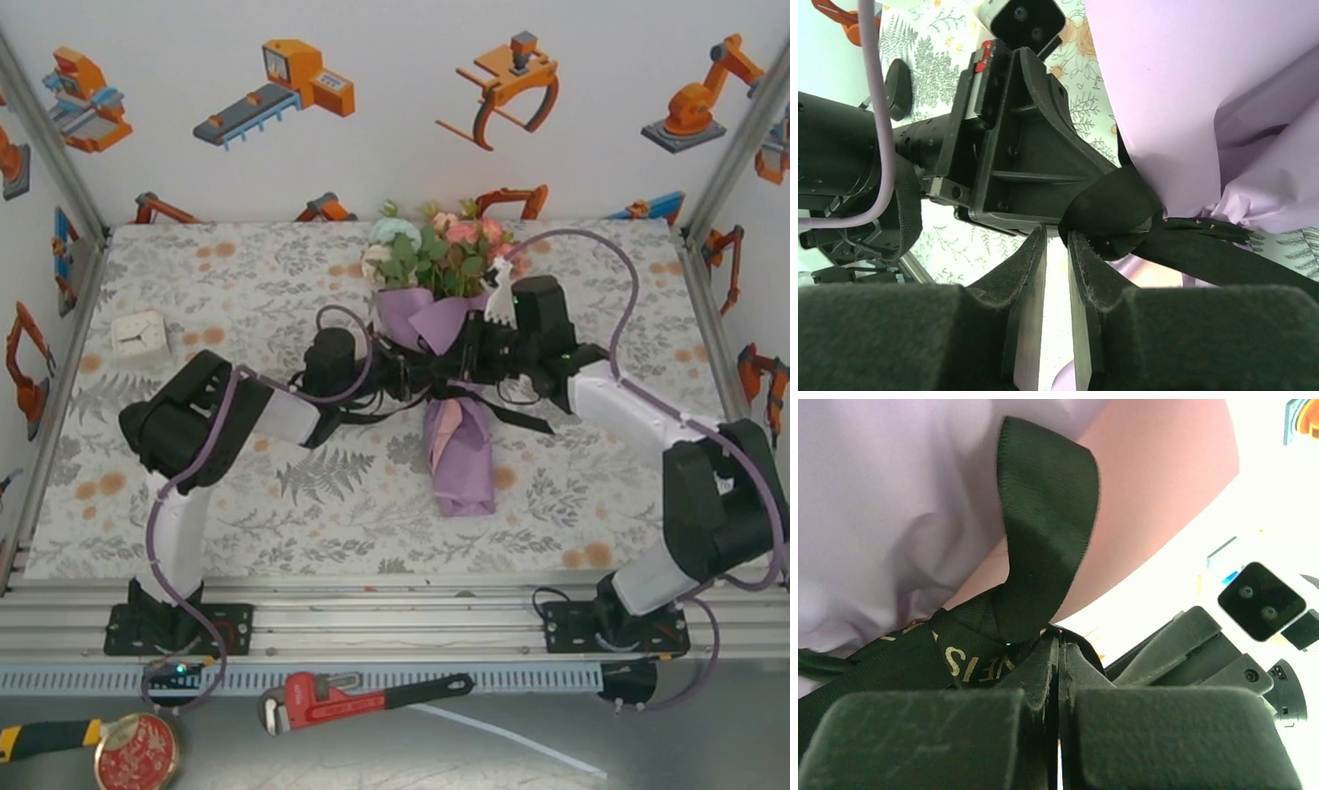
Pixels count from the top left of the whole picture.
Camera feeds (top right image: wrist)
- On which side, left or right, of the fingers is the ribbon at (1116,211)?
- Pretty sure it's right.
